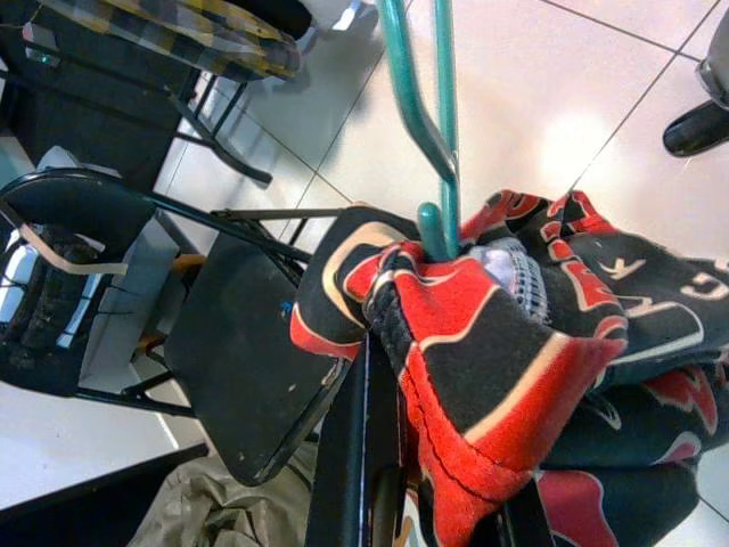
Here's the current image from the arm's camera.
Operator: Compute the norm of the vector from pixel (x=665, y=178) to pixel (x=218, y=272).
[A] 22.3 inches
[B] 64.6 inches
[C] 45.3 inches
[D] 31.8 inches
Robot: D
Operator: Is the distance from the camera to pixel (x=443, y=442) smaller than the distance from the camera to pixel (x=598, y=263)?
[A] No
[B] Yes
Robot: B
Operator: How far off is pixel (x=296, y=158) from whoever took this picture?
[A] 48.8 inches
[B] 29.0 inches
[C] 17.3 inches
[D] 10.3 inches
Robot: A
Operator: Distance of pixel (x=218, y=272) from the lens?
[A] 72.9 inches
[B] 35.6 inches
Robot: B
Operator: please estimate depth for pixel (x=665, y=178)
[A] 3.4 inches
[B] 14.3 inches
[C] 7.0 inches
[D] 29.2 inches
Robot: D
